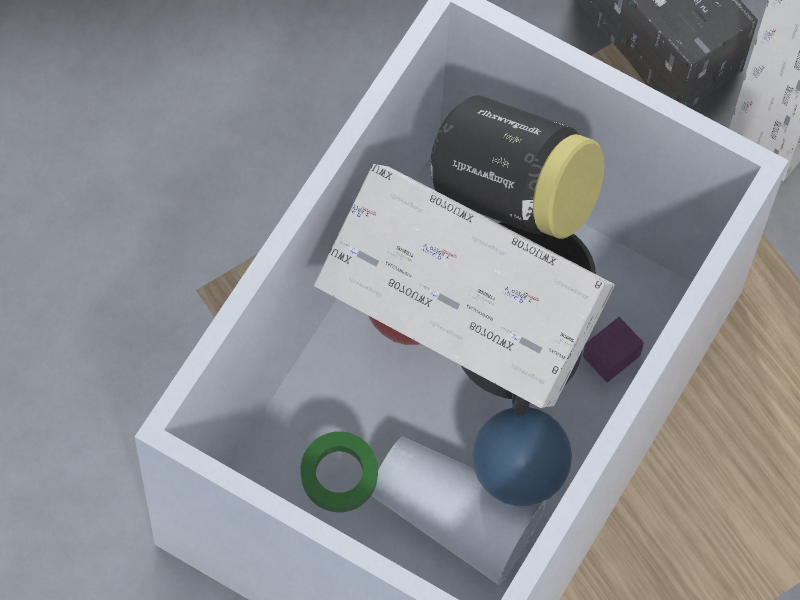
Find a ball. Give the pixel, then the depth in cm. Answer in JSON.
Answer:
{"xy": [522, 457], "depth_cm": 181.2}

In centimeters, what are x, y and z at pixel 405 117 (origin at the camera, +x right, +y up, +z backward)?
(0.4, 12.5, -188.1)

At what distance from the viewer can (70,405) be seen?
1946 millimetres

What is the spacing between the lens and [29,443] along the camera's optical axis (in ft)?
6.34

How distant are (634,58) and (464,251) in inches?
13.83

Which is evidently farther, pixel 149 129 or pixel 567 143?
pixel 149 129

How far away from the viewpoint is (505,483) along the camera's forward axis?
71.61 inches

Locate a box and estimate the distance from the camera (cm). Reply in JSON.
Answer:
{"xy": [464, 285], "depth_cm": 176.0}

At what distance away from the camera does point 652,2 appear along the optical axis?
199.0cm

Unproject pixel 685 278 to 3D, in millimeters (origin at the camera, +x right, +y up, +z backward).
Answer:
(207, 16, -1991)

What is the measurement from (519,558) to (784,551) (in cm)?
18.5

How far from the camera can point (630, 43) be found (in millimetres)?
2039

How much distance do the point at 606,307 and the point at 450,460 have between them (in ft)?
0.60

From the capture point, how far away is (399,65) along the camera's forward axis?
1.81 metres

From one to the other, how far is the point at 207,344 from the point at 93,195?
316 mm

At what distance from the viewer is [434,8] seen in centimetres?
182.6

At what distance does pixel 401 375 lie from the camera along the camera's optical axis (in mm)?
1957
